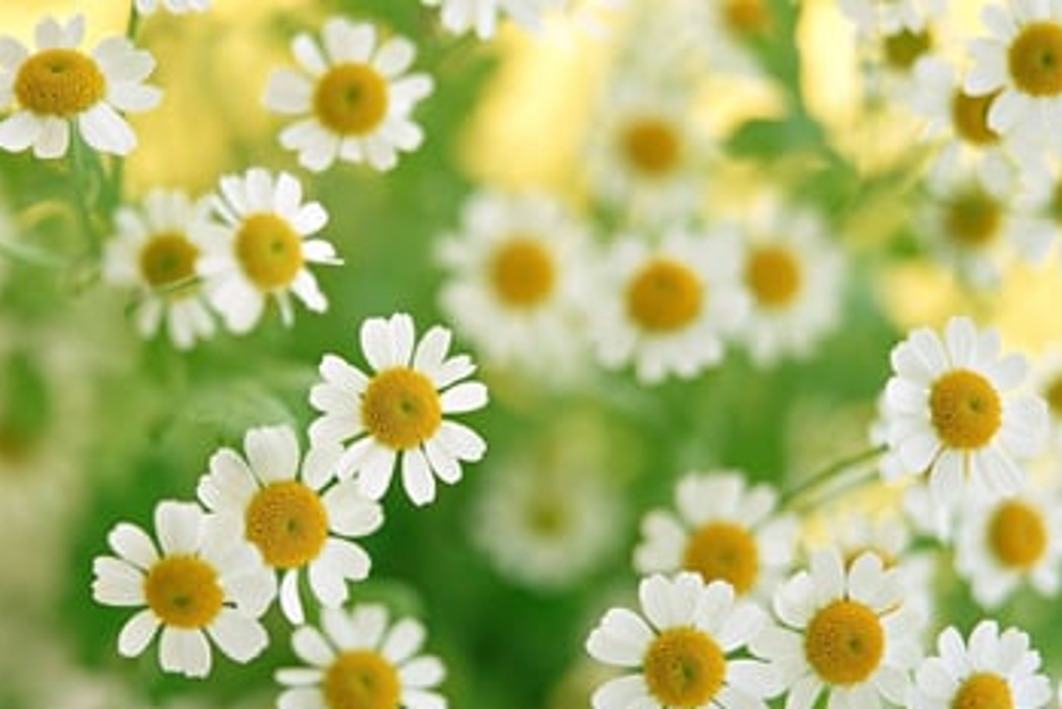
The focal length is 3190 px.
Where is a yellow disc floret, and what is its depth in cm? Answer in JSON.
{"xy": [683, 667], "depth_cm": 32.6}
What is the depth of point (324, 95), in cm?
35.5
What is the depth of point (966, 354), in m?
0.34
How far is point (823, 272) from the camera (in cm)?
42.8
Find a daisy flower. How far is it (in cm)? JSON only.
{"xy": [683, 667], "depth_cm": 32.6}
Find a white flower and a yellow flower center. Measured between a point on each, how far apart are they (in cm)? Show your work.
White flower: at (290, 515), depth: about 31.9 cm
Yellow flower center: at (59, 83), depth: about 33.1 cm
Difference across the image: about 5.1 cm
Depth difference = 33.1 - 31.9 = 1.2 cm
Straight-line distance = sqrt(difference across the image^2 + depth difference^2) = sqrt(5.1^2 + 1.2^2) = 5.2 cm
